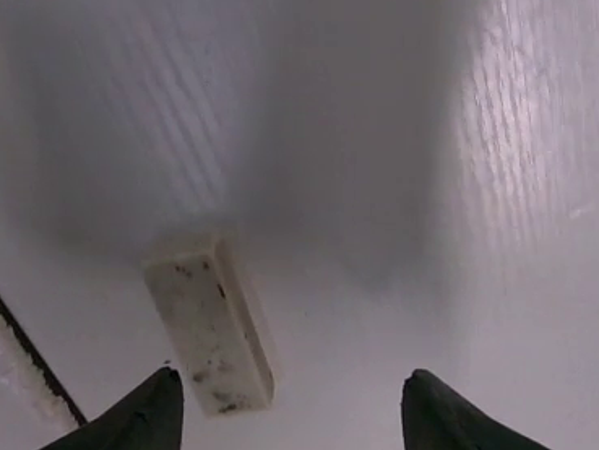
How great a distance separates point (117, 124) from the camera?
0.501ft

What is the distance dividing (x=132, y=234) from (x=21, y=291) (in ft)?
0.13

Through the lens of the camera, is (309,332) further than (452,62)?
Yes

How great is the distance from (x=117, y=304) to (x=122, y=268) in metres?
0.01

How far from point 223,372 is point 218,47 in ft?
0.28

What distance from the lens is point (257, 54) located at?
0.14m

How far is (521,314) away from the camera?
16.9 cm

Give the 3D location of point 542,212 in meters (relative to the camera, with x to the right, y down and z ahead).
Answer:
(0.059, -0.003, 0.154)

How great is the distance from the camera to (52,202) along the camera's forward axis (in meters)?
0.16

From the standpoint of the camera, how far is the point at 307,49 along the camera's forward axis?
14.1 centimetres

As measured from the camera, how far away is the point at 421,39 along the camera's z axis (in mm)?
139

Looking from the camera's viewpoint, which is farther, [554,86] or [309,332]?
[309,332]

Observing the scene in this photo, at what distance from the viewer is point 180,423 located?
142 millimetres

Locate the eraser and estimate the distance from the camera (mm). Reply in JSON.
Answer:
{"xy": [206, 324], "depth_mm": 170}

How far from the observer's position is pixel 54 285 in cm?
17.6

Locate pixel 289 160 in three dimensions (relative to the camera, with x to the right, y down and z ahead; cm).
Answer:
(-0.2, -1.5, 15.3)

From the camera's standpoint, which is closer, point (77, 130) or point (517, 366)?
point (77, 130)

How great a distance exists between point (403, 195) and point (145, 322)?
80 mm
